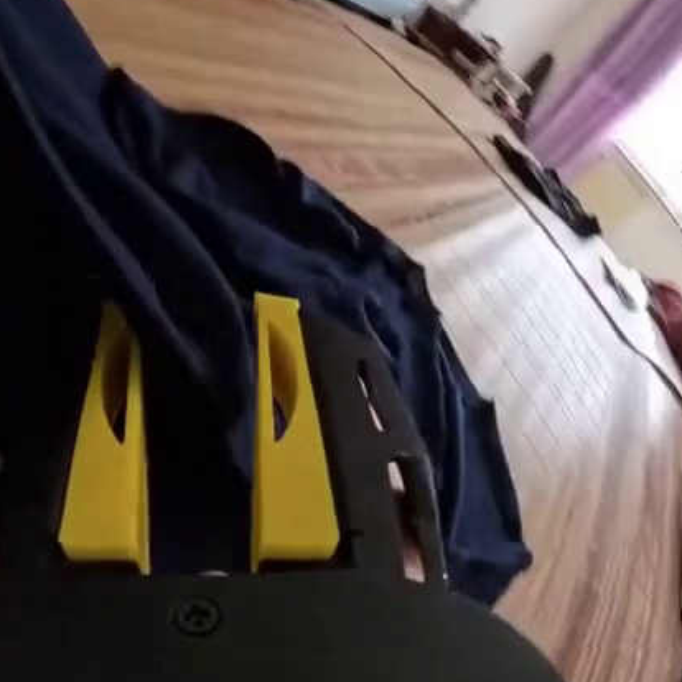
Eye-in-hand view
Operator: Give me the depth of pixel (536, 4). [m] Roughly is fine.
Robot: 3.00
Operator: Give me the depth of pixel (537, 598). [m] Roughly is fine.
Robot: 0.42
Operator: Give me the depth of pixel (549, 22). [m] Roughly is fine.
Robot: 3.40
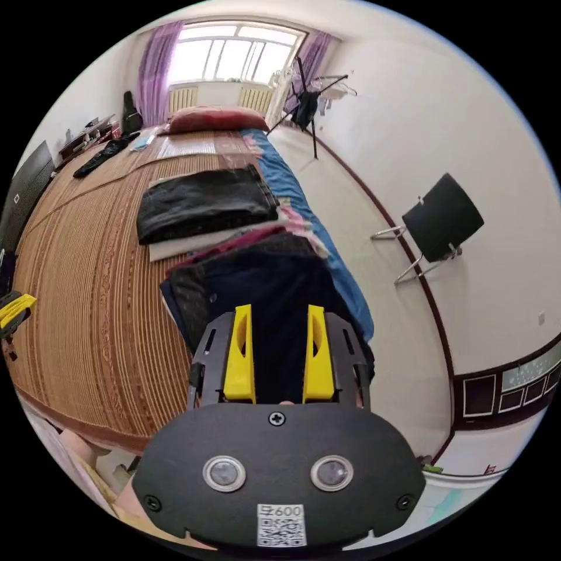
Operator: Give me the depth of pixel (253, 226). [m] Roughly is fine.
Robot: 0.51
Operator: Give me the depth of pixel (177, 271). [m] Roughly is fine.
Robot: 0.30
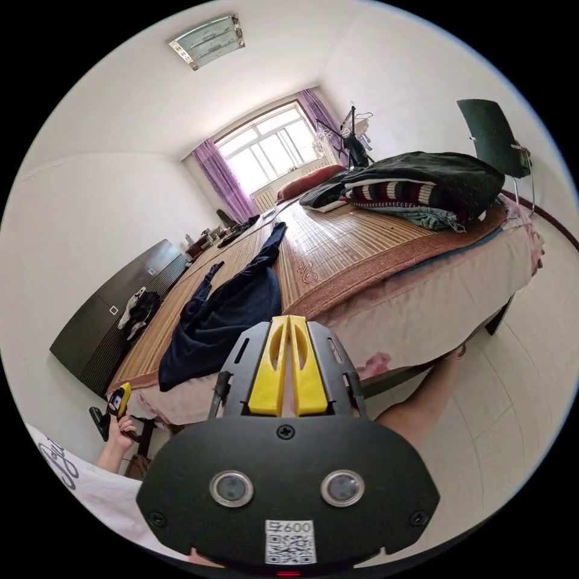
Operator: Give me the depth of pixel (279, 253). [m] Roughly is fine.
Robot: 0.63
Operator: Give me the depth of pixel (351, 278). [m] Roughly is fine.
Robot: 0.27
